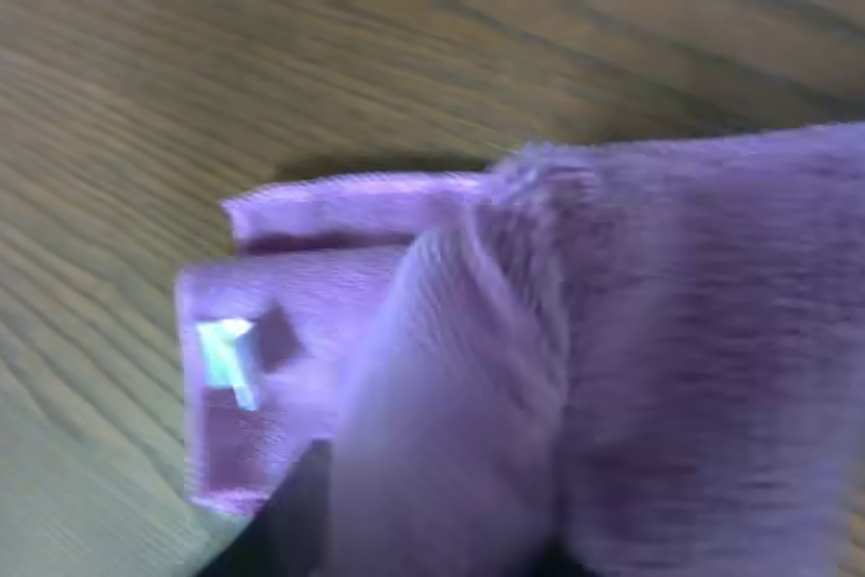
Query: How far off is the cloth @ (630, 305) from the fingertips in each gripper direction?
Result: Right by 2.1 inches; up by 0.8 inches; forward by 1.1 inches
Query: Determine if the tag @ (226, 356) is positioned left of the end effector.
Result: Yes
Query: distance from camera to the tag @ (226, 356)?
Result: 5.9 inches
